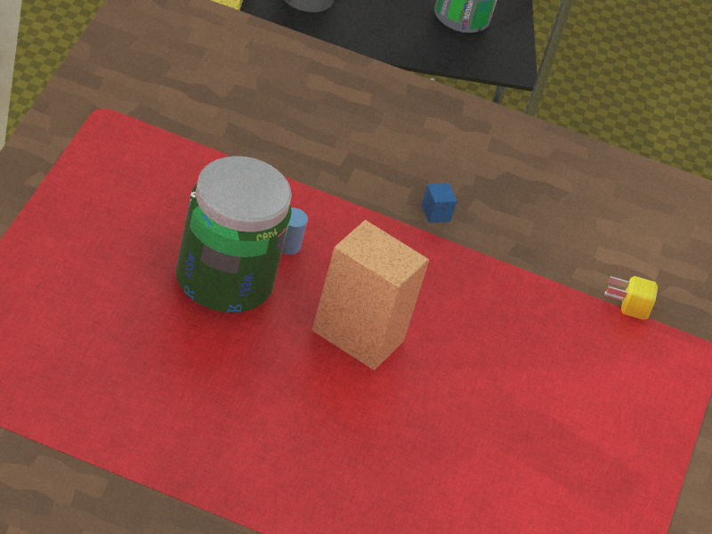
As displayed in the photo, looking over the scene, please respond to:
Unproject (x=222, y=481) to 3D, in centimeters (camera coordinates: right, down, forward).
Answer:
(-9.9, 16.0, 166.6)

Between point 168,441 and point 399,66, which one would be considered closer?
point 168,441

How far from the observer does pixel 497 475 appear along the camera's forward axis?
1.724m

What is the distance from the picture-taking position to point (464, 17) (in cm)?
297.7

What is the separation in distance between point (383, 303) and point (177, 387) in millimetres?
171

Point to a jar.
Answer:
(234, 234)

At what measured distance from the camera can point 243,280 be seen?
1.759 m

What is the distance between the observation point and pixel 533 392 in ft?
5.891

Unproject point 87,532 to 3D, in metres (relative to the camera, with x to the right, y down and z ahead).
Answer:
(-0.193, 0.191, 1.607)

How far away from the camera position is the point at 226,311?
5.846 ft

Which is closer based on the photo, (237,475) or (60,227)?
(237,475)

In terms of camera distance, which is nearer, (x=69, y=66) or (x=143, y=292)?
(x=143, y=292)

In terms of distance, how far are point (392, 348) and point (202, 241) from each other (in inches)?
7.02

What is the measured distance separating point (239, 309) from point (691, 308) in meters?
0.398

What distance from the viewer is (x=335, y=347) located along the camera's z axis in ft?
5.861

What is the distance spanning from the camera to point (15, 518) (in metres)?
1.604

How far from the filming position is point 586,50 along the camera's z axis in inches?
135.41

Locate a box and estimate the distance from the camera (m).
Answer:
[369,294], 1.733 m

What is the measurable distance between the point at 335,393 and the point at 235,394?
80 mm
